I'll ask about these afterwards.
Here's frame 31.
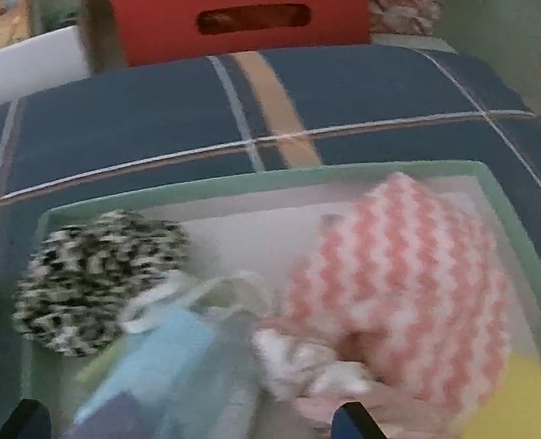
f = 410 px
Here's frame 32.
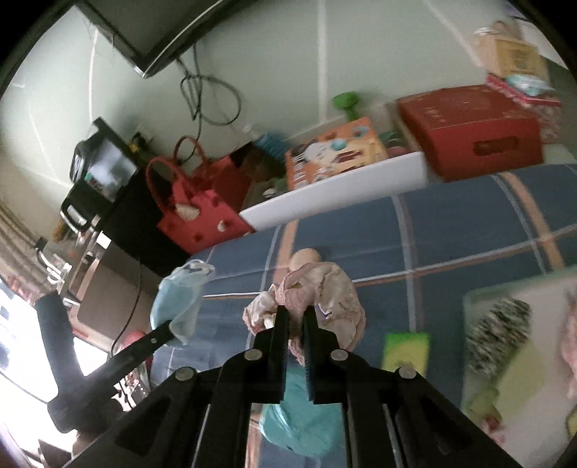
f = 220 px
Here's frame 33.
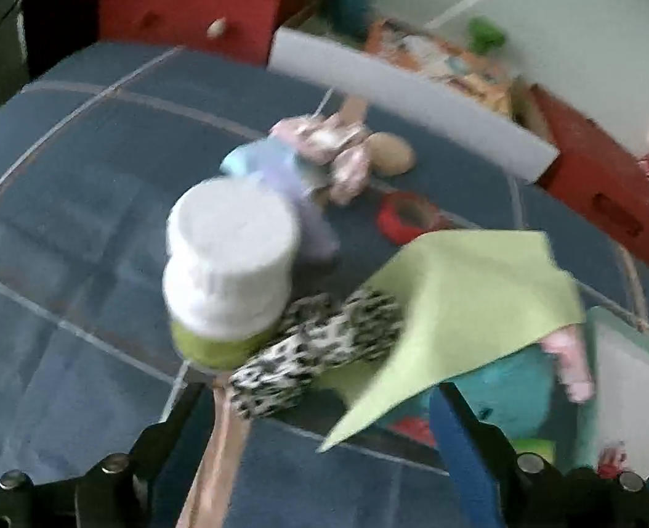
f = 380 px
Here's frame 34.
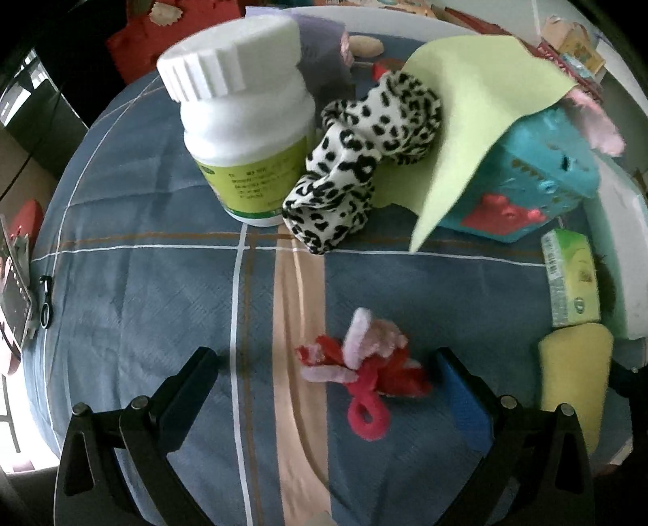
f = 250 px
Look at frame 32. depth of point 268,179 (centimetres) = 63.1
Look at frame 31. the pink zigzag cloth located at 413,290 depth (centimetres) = 18.6
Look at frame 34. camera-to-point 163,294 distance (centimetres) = 14.0
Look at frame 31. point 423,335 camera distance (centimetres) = 16.6
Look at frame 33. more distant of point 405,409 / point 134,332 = point 134,332
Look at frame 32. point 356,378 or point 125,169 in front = point 356,378
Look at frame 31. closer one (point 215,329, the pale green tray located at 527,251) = point 215,329
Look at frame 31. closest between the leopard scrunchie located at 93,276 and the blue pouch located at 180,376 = blue pouch
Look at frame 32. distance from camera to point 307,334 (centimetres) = 9.3
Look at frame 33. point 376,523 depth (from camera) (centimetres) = 17.2
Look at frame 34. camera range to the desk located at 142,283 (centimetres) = 14.2
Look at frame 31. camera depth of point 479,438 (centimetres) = 15.2
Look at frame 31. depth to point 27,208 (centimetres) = 25.2
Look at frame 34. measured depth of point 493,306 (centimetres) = 13.9
